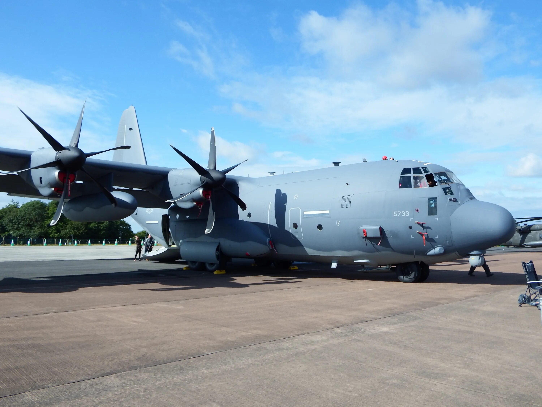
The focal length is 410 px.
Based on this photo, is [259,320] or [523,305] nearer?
[259,320]

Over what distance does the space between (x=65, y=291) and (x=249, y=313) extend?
5899 mm

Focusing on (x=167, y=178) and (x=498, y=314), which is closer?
(x=498, y=314)

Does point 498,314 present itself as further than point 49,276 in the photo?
No

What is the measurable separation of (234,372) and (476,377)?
2793 mm

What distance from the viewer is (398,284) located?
13.2 m

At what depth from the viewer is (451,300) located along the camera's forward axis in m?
10.0

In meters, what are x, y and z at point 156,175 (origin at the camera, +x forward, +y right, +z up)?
(15.70, -4.44, 1.07)

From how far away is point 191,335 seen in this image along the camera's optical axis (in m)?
6.56

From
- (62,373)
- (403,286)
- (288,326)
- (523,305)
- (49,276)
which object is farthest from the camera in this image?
(49,276)

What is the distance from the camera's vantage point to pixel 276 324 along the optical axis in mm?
7344

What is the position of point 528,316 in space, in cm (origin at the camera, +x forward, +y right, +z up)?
(816, 518, -226)

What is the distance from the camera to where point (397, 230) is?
12.5 metres

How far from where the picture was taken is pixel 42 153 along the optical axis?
12211 millimetres

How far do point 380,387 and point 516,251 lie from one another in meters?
44.5

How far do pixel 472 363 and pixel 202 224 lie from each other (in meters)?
13.6

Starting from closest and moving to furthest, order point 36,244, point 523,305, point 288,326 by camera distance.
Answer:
point 288,326 < point 523,305 < point 36,244

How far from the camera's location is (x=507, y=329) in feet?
23.2

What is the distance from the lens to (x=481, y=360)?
209 inches

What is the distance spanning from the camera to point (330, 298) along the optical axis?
10422mm

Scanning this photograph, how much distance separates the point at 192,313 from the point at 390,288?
655 cm

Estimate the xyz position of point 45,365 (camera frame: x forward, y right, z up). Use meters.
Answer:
(4.95, -2.75, -1.98)

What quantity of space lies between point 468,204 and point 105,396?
1118 cm
